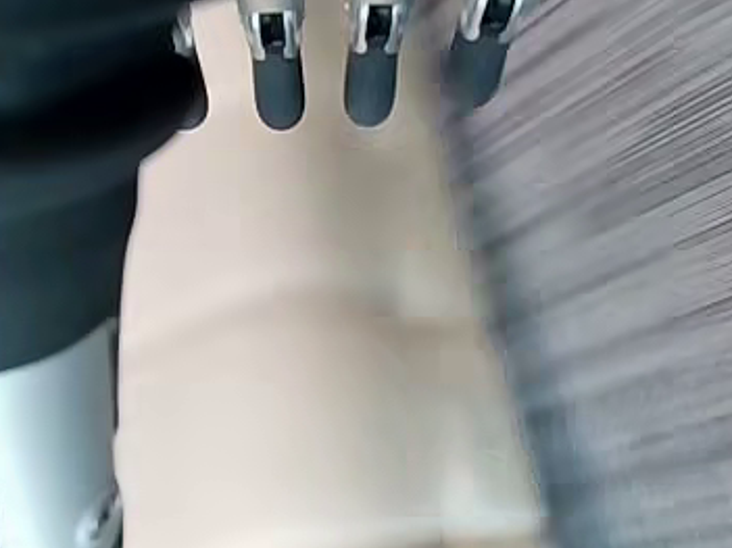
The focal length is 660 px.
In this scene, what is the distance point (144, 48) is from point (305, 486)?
441 mm

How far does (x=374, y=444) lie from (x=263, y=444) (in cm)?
8.0

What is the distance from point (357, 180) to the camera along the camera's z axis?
0.574 metres

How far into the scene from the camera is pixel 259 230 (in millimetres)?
536

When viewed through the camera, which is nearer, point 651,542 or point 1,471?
point 1,471

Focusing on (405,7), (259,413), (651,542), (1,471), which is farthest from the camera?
(651,542)

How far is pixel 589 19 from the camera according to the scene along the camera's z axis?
78.3 cm

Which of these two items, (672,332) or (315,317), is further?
(672,332)

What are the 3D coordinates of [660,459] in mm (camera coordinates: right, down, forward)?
(262, 169, 679)

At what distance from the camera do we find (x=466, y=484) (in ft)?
1.679

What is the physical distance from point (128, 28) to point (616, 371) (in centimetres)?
71.9

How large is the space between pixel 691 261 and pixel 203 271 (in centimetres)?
45.5

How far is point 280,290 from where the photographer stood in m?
0.515

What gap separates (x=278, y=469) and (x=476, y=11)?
1.273 ft

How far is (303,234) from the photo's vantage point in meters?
0.529

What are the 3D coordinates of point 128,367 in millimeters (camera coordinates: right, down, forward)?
(-226, 91, 605)

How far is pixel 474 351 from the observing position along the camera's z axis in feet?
1.958

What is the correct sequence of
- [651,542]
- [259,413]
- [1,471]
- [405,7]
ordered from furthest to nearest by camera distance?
[651,542] > [259,413] > [405,7] > [1,471]

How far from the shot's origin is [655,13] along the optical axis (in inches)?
29.07

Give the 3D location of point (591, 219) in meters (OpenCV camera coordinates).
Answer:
(0.229, -0.058, 0.750)

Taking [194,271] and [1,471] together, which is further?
[194,271]

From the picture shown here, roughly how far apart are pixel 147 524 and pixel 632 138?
60.3cm

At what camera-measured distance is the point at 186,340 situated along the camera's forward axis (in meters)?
0.554
